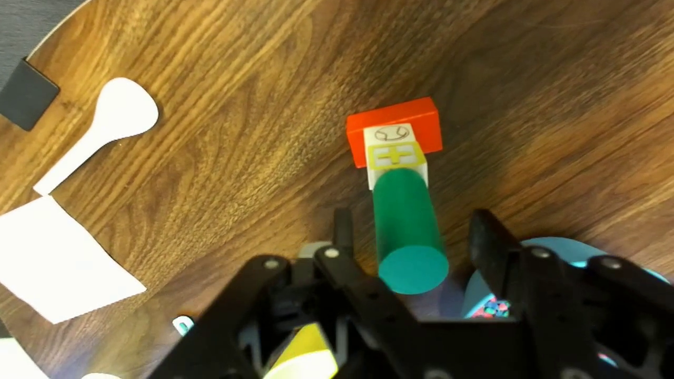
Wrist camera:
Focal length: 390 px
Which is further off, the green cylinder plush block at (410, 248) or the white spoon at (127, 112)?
That would be the white spoon.
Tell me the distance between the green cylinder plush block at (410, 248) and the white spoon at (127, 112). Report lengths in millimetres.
I get 225 millimetres.
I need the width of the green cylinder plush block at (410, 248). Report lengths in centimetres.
Approximately 2.7 centimetres.
